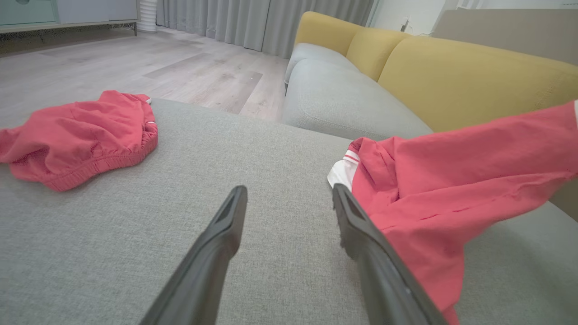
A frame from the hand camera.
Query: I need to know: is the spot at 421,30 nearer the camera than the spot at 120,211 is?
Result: No.
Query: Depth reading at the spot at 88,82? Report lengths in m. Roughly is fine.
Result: 1.2 meters.
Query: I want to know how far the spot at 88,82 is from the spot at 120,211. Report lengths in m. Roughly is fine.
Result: 1.5 meters.
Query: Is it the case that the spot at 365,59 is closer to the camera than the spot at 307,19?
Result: Yes.
